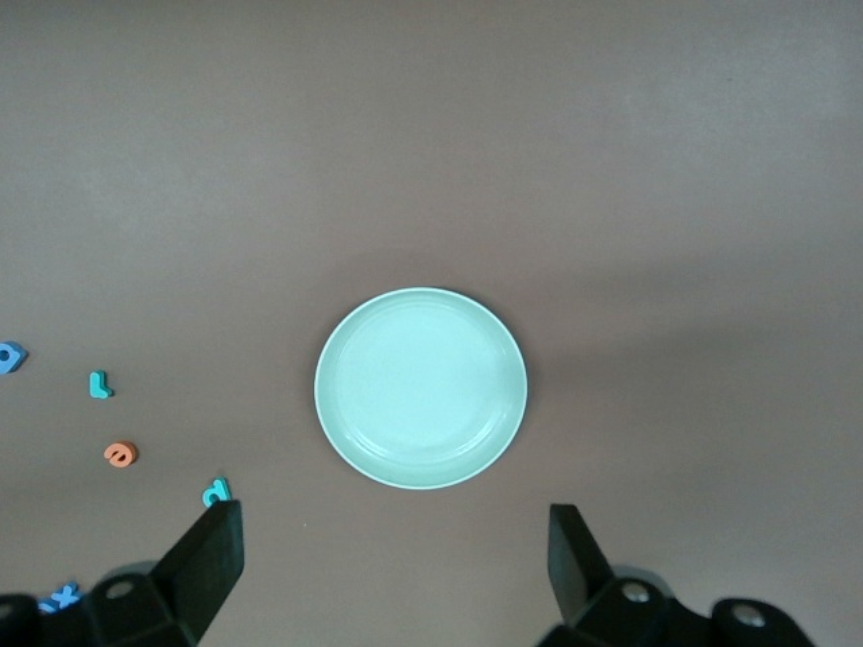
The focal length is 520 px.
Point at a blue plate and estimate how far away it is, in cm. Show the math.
Position in the image: (421, 378)
Endpoints: (348, 316), (493, 461)
Apparent size = sqrt((493 - 348)^2 + (461 - 316)^2) = 205 px
Real size ≈ 19.8 cm
Depth = focal length * real size / apparent size = 520 * 19.8 / 205 = 50.2 cm
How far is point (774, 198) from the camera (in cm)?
48.1
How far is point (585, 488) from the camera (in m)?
0.539
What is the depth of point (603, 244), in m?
0.487
